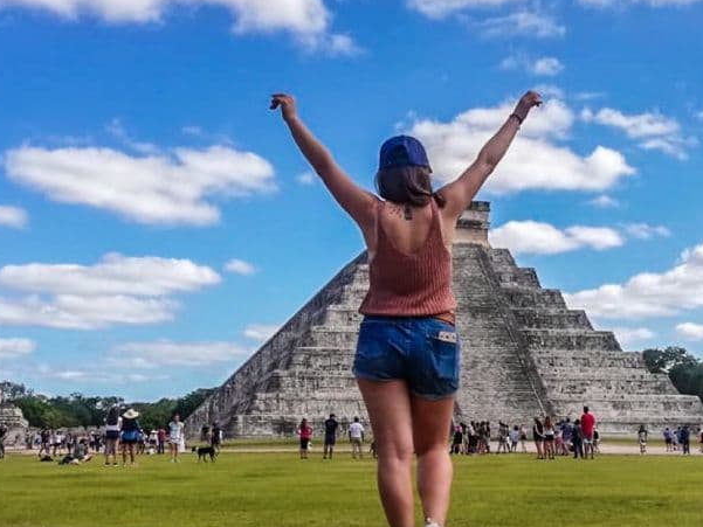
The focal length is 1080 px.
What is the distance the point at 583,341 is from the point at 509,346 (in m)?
3.66

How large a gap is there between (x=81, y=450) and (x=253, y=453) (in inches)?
216

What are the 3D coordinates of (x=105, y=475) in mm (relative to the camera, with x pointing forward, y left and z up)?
(15177, 3450, -2979)

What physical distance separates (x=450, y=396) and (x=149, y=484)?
846cm

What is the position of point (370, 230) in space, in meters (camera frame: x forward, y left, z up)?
(4.55, -0.08, 0.14)

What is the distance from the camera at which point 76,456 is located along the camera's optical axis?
75.7 feet

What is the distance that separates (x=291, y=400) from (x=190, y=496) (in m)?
33.1

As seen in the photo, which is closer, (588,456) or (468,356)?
(588,456)

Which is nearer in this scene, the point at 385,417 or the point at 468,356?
the point at 385,417

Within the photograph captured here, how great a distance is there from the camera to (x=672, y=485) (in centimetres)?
1111

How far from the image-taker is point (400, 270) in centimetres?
447

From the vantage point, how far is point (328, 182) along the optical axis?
4708mm

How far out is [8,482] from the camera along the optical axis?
44.6ft

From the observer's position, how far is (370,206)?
4.57 meters

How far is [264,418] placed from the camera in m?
41.7

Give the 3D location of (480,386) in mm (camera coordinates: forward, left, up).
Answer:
(47107, -5658, -5398)

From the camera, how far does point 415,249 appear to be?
4.50 m

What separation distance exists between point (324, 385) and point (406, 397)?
130 ft

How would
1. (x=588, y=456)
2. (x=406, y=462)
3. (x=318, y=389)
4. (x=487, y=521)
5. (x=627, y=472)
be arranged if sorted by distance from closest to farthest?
(x=406, y=462) → (x=487, y=521) → (x=627, y=472) → (x=588, y=456) → (x=318, y=389)

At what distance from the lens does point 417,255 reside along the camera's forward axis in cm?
449

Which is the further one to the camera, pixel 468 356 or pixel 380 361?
pixel 468 356

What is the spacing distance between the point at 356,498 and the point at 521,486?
2667 mm

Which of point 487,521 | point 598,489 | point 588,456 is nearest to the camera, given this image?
point 487,521
